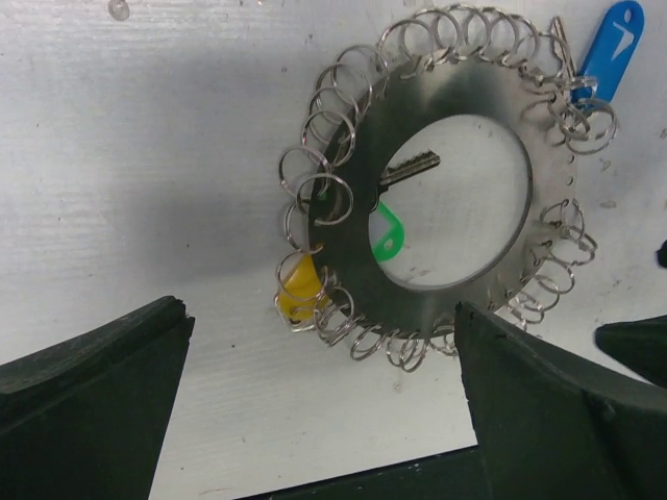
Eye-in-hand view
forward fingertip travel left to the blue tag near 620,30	126 mm
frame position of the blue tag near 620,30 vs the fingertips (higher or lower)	Higher
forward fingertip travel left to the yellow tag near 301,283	38 mm
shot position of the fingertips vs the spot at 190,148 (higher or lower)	Lower
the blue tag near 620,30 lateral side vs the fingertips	Right
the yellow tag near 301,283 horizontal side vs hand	Left
